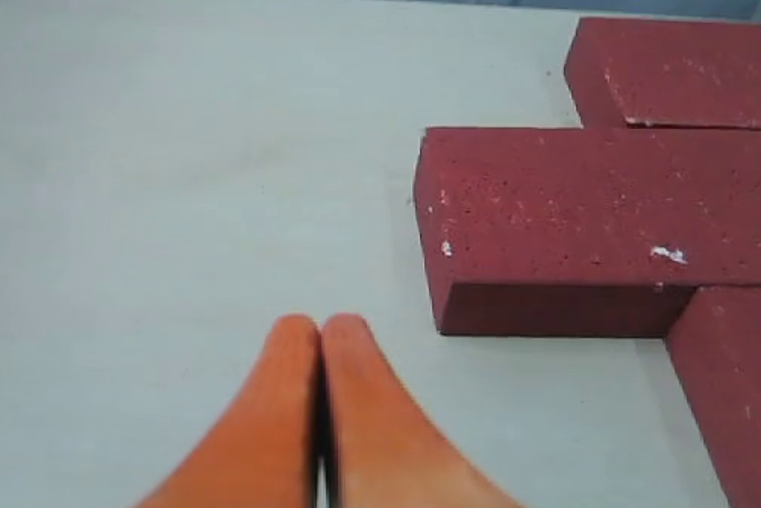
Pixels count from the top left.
How far should the end effector advance along its axis to be level with the brick @ (x=548, y=225)?
The brick @ (x=548, y=225): 27.0 centimeters.
In image terms, is the brick @ (x=548, y=225) left of the end effector? True or false?
False
